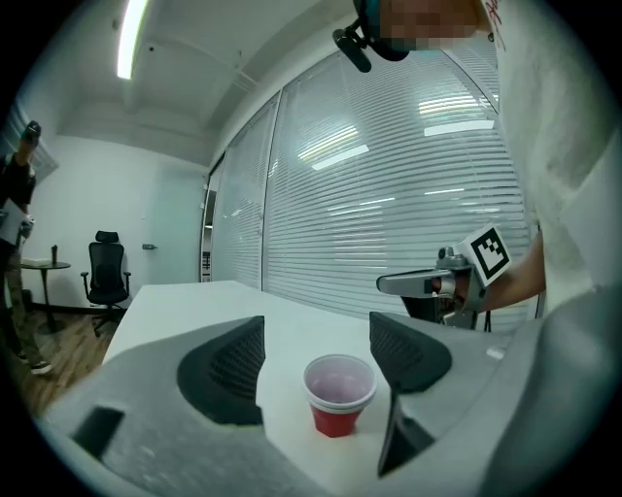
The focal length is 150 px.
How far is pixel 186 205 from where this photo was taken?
1899 mm

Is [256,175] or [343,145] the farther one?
[256,175]

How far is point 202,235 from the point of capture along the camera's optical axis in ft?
6.911

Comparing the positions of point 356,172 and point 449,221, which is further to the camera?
point 356,172

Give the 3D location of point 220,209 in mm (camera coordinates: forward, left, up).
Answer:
(1365, 1012, 394)

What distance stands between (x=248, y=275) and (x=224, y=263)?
0.475 m

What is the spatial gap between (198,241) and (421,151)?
2.863 m

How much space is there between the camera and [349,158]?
1.753 feet

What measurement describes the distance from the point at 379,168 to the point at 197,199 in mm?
2795

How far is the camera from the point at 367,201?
484mm

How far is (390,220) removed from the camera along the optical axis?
436mm

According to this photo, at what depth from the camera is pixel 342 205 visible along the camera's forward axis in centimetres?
54.3

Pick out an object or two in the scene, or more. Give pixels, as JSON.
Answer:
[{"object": "office chair", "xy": [106, 272]}, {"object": "red cup", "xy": [338, 392]}]

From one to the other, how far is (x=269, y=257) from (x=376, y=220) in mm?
567

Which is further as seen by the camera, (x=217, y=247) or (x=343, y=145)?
(x=217, y=247)

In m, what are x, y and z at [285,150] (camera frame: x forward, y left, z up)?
(0.782, 0.184, 0.575)

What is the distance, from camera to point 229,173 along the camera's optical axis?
4.381 ft

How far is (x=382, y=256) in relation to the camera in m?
0.442
